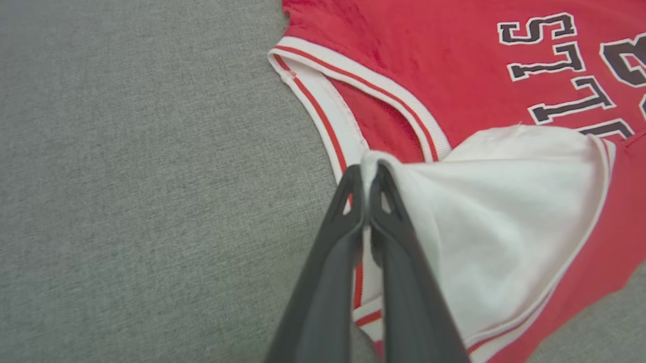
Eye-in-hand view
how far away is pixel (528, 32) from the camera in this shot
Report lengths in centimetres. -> 20.1 cm
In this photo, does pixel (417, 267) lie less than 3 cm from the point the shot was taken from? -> No
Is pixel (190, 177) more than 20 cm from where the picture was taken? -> No
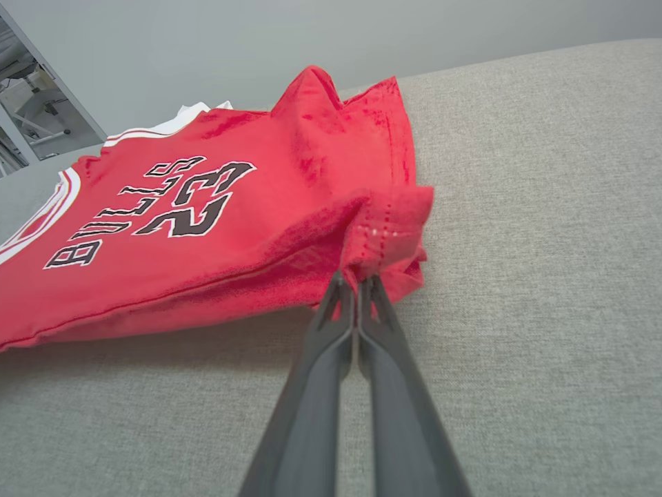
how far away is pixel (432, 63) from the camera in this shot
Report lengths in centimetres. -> 54.7 cm
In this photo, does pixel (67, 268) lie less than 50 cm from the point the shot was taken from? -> Yes
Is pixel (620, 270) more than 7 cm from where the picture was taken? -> Yes
